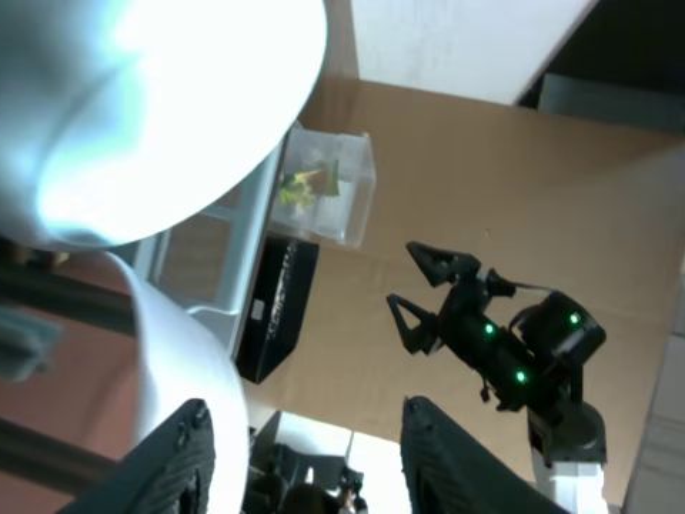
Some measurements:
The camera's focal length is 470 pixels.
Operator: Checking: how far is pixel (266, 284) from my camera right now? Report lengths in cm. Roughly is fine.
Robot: approx. 56 centimeters
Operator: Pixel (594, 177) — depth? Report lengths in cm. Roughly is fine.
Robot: approx. 108 centimeters
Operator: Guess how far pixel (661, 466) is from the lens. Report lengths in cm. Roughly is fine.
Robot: approx. 322 centimeters
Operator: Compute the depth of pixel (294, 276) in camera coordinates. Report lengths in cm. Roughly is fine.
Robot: approx. 78 centimeters
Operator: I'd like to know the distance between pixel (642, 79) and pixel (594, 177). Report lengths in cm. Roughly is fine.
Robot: approx. 24 centimeters
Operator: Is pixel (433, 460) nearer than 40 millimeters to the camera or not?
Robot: no
